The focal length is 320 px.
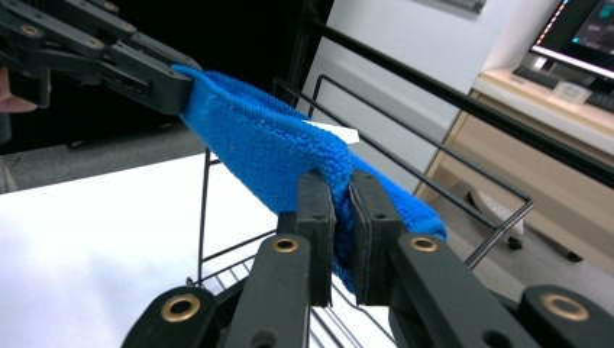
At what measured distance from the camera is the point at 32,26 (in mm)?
138

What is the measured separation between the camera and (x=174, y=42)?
4.280 ft

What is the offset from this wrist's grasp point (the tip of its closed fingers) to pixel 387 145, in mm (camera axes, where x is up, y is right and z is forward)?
(149, 386, 1406)

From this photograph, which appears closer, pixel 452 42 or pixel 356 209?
pixel 356 209

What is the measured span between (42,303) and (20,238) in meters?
0.100

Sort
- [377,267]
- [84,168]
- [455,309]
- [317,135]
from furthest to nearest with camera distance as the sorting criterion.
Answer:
[84,168] > [317,135] > [377,267] > [455,309]

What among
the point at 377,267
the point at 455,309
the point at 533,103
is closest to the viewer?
the point at 455,309

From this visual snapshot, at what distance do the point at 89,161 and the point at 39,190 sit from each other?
1.080m

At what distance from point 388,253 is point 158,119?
1.699 metres

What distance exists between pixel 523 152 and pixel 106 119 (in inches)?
67.08

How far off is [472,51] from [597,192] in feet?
2.023

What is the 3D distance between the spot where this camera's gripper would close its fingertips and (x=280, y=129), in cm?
3.3

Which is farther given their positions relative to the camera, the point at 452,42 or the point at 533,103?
the point at 452,42

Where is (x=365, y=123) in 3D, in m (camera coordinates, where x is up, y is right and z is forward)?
(0.254, 0.300, 1.574)

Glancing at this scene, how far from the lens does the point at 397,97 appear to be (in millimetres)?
1415

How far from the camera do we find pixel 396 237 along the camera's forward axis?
77 mm

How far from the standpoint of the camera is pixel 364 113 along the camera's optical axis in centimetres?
156.5

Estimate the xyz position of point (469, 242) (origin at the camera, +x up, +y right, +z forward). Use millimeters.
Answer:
(-326, 786, 1496)

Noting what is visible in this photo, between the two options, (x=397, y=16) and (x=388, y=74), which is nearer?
(x=397, y=16)

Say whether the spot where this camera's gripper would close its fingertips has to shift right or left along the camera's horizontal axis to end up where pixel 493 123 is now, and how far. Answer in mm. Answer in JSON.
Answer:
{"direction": "right", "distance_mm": 523}

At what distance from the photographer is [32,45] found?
0.136 m

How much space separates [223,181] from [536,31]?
1447mm

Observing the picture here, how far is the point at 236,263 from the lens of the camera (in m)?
0.408

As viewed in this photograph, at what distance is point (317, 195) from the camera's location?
0.295ft

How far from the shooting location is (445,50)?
120.1cm

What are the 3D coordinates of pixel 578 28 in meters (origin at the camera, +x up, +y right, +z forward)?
(0.568, 1.059, 1.213)

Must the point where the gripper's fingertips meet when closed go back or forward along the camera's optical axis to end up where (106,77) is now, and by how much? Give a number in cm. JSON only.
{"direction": "forward", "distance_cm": 4.4}
